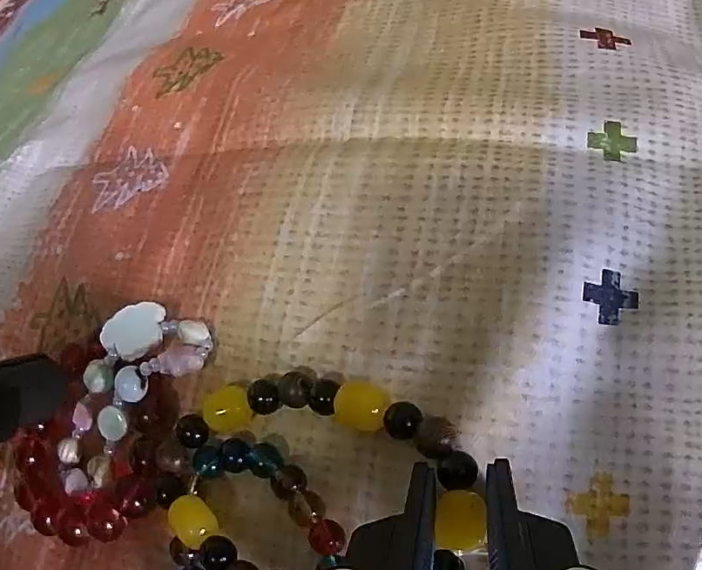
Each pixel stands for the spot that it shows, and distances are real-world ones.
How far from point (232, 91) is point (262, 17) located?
0.061 metres

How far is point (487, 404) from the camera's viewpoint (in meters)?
0.126

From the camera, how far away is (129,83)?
25.4cm

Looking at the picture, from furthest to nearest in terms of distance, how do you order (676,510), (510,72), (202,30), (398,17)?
(202,30) → (398,17) → (510,72) → (676,510)

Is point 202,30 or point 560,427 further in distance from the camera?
point 202,30

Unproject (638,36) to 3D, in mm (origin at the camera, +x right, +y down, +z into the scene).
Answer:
(110, -107, 180)

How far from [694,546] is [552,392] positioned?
0.172 feet

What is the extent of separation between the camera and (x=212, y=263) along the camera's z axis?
175 millimetres

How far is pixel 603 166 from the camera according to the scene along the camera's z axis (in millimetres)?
150

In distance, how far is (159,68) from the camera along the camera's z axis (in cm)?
25.3

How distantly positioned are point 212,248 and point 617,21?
18.5cm

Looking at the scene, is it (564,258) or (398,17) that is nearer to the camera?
(564,258)

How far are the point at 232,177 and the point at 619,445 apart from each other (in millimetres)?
155

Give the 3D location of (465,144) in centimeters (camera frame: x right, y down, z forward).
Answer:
(3.6, -4.7, 16.8)

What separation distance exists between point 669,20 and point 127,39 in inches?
11.53

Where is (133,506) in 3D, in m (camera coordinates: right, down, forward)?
(-0.067, 0.061, 0.138)

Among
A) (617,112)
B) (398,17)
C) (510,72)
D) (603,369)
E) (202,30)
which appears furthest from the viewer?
(202,30)

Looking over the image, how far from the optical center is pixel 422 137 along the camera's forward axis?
6.88 inches

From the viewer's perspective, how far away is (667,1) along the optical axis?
192 mm

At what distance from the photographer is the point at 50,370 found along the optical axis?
5.53 inches

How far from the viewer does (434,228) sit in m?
0.156

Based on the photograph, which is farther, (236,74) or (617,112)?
(236,74)

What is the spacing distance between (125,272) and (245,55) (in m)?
0.116
